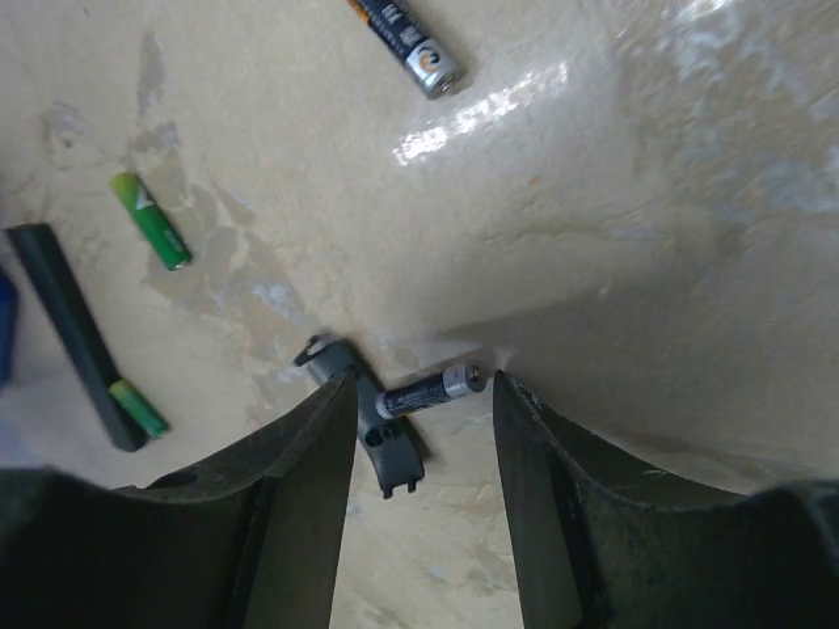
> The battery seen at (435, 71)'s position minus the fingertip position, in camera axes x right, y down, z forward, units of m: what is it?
(0.003, -0.073, -0.036)
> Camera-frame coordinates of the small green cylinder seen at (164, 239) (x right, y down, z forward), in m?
(-0.108, -0.034, 0.208)
